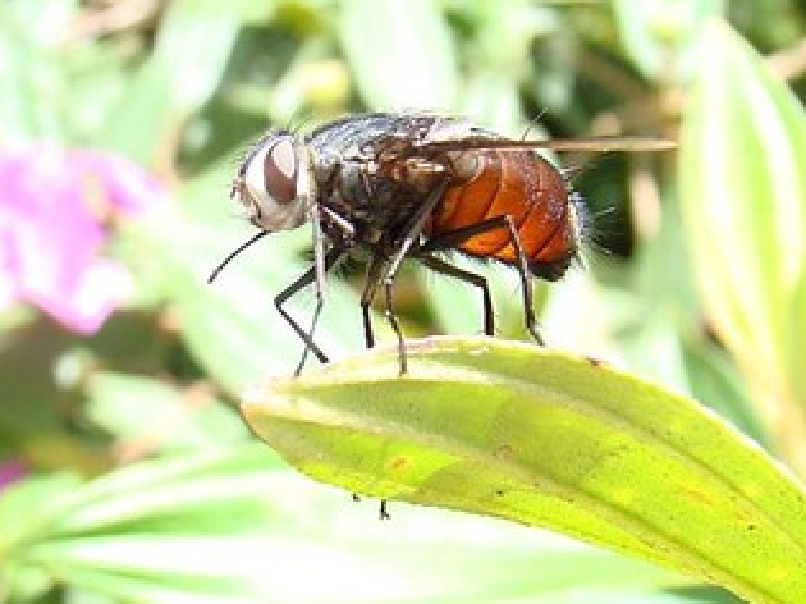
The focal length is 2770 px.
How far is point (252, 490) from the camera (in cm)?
12.0
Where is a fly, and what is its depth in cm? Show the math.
Location: (415, 206)
Edge pixels: (246, 211), (666, 144)
Apparent span = √((666 − 246)² + (211 − 144)²) = 425 px
Physical span ≈ 1.7 cm
Distance = focal length × physical span / apparent span = 2770 × 1.7 / 425 = 11.1 cm
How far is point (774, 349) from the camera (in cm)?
13.3
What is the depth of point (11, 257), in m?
0.167
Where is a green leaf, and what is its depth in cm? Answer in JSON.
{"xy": [612, 492], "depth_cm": 8.8}
